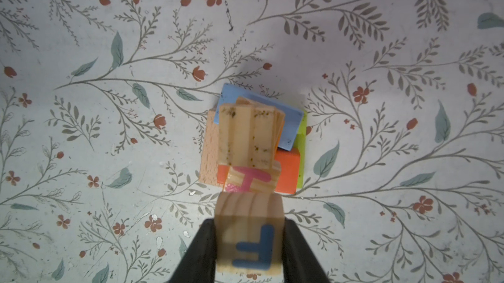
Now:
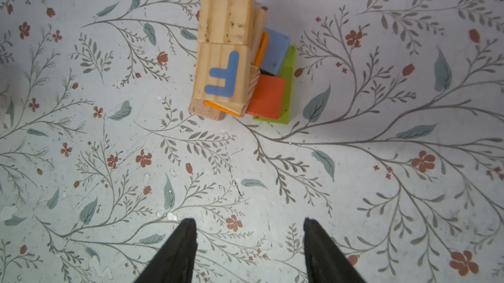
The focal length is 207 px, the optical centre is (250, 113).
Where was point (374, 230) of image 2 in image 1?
[380, 265]
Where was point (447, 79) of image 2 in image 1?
[446, 131]
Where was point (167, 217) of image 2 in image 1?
hidden
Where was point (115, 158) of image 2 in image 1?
[121, 226]
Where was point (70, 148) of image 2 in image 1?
[67, 220]
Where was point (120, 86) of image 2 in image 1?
[115, 153]
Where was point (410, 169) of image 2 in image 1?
[412, 212]
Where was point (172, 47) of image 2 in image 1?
[169, 109]
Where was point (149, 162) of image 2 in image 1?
[160, 226]
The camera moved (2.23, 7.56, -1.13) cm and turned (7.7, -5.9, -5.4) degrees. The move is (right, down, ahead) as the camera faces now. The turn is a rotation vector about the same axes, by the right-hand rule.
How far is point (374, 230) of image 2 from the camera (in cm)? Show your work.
In image 1: (380, 265)
Lens distortion: small, but non-square pixels can throw off triangulation
Depth ≈ 16.8 cm
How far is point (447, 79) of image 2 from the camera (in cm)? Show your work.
In image 1: (446, 131)
Lens distortion: small
Without the rotation = (446, 131) rotated by (-7.7, 5.9, 5.4) degrees = (493, 186)
Shift in y = 186 - 79 = 107 px
Pixels from centre = 186 - 113 = 73 px
Depth = (focal length * move down - pixels from centre * move ahead) / shift = (207 * 7.56 - 73 * (-1.13)) / 107 = (1564.92 - (-82.49)) / 107 = 1647.41 / 107 = 15.4 cm
